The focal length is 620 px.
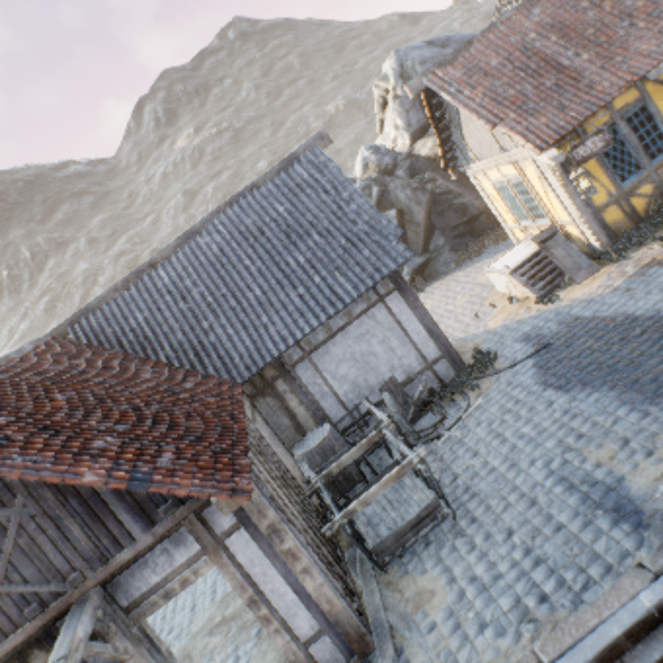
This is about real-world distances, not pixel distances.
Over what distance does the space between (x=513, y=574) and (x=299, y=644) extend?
9.21 feet

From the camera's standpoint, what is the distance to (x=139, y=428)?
8385 mm

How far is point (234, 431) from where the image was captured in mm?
8972

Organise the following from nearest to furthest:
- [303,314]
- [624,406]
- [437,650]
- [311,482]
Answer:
1. [437,650]
2. [624,406]
3. [311,482]
4. [303,314]

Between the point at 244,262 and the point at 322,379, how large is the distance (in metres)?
3.01

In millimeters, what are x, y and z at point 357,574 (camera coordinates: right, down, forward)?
(363, 3662, 10076)

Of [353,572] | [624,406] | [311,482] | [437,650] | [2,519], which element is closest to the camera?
[2,519]

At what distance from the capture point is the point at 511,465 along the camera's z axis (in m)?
10.1

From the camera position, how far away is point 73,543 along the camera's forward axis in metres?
7.39

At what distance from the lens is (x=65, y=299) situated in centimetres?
7444

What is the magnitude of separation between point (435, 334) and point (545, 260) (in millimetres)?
3784

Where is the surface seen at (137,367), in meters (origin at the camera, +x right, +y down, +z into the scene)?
(-3.82, 0.65, 12.09)

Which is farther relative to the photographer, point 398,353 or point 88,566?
point 398,353

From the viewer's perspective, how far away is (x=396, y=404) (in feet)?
43.6

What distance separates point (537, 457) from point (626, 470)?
5.12ft

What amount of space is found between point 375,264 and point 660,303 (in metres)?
5.09

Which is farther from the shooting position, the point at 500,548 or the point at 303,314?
the point at 303,314

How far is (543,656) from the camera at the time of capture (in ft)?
22.5

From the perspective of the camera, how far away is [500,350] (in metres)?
13.9

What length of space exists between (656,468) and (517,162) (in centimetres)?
881

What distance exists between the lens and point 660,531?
24.0 ft

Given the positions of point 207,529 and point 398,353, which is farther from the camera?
point 398,353

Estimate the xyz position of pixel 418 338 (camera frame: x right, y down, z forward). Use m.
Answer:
(1.82, 0.07, 13.60)
